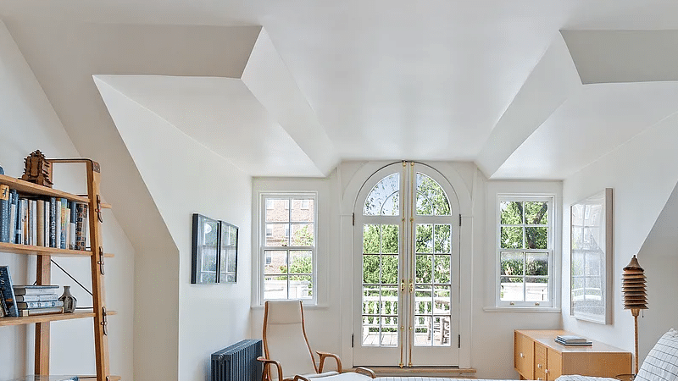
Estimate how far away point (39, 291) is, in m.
2.626
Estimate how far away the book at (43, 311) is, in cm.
263.0
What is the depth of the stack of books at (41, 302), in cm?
262.9
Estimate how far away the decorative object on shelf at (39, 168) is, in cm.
272.3
